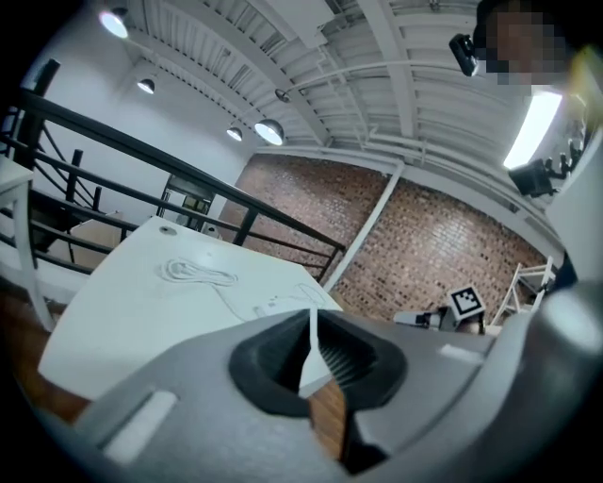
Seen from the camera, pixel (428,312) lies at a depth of 0.21 meters.
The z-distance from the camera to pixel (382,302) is 1.60 meters.
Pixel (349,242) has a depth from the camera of 2.04 meters.
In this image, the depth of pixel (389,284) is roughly 1.60 meters.
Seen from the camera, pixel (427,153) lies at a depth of 1.50 meters.
